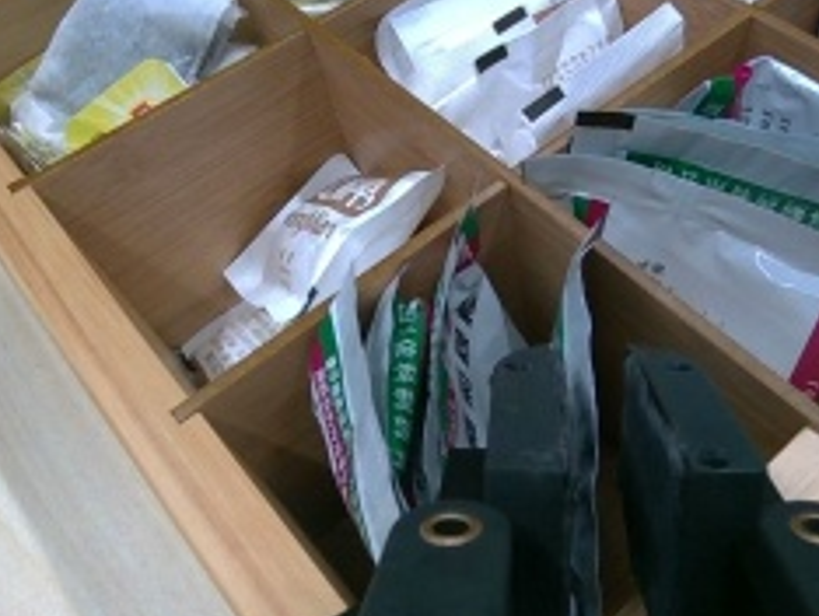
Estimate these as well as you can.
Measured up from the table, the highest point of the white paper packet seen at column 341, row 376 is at eight centimetres.
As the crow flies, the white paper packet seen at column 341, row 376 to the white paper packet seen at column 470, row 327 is three centimetres.
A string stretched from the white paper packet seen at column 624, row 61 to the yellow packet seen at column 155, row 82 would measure eleven centimetres.
